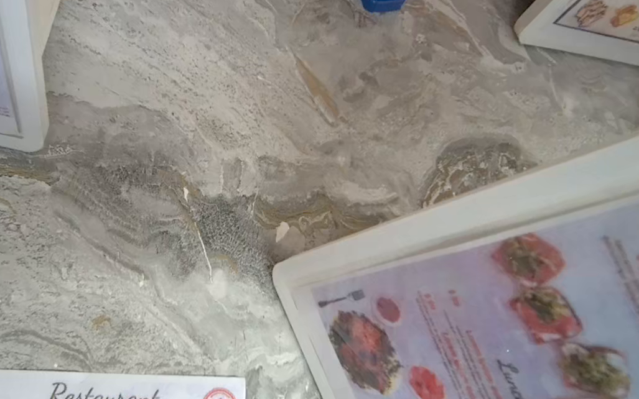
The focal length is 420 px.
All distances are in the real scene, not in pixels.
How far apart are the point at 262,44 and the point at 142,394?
0.681 feet

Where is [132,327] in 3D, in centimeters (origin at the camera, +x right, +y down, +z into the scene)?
(-9.8, 6.3, 20.1)

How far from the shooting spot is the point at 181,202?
226 mm

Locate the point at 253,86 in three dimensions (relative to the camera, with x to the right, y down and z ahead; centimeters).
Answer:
(-4.4, -6.6, 26.2)

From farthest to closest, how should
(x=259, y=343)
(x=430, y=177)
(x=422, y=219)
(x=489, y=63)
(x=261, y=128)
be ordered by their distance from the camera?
(x=489, y=63), (x=430, y=177), (x=261, y=128), (x=259, y=343), (x=422, y=219)

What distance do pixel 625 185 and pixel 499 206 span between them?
0.102 feet

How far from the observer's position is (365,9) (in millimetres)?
315

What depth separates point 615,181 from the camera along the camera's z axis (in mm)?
131

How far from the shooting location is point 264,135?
25.9 cm

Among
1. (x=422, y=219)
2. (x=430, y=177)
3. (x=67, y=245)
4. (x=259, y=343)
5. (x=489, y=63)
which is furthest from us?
(x=489, y=63)

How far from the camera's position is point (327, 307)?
21.7cm

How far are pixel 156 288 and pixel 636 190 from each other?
192 mm

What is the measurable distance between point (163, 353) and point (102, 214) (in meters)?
0.077

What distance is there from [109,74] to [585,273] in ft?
0.749

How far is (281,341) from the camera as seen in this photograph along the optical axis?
23.7 cm

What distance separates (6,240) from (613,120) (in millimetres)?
456

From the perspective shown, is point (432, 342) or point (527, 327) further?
point (432, 342)

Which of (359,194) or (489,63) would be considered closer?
(359,194)

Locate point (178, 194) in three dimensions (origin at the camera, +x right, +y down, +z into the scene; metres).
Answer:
(-0.081, -0.002, 0.226)

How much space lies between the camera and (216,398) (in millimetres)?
213

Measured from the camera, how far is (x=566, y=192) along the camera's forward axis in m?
0.140

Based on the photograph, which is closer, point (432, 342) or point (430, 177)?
point (432, 342)

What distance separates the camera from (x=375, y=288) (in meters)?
0.194
